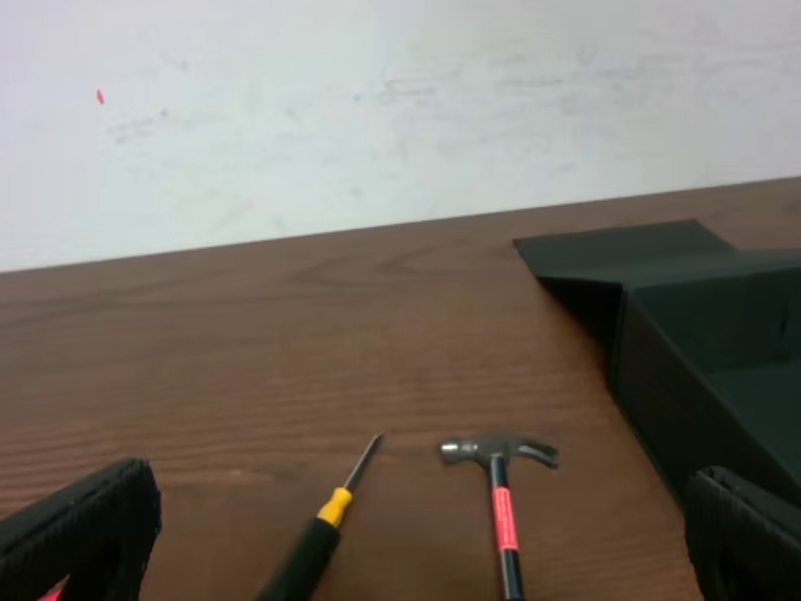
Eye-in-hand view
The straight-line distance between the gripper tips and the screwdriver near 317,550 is 19.4 cm.
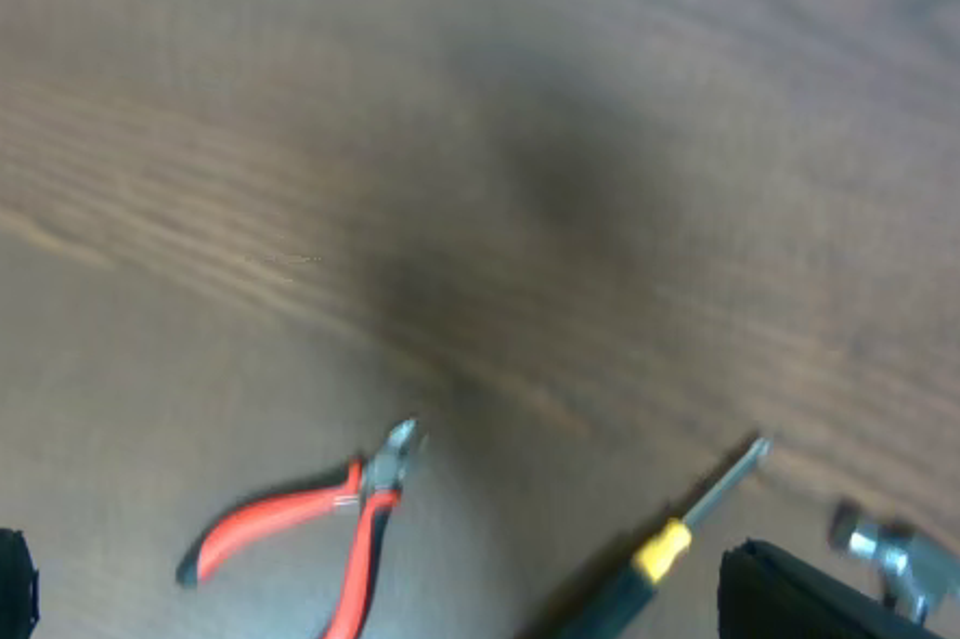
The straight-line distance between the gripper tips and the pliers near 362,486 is 18.6 cm.
